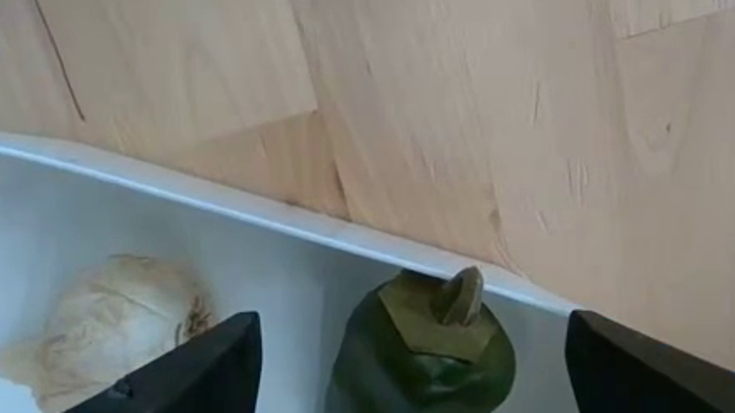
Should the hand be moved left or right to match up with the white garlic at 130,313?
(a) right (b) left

(b) left

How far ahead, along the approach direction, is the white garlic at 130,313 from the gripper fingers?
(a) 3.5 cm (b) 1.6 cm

(b) 1.6 cm

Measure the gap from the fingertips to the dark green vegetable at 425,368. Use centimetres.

0.9 cm.

